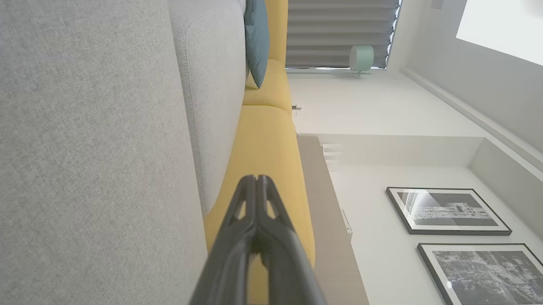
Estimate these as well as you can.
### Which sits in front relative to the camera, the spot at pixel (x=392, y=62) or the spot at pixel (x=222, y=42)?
Looks like the spot at pixel (x=222, y=42).

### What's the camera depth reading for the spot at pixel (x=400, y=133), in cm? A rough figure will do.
218 centimeters, roughly.

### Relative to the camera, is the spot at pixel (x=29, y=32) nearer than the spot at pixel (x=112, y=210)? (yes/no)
yes

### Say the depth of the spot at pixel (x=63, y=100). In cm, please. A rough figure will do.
I'd say 16 centimeters.

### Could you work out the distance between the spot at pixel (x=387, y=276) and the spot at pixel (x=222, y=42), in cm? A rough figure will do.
About 132 centimeters apart.

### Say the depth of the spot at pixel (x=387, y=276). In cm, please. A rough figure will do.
About 138 centimeters.

